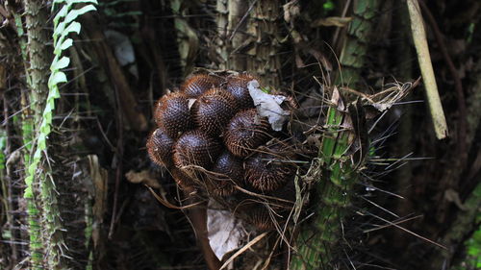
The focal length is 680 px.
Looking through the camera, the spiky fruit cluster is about 0.768 m away.
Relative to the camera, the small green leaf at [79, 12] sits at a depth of 0.766 m.
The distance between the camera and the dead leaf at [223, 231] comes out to 0.832 m.
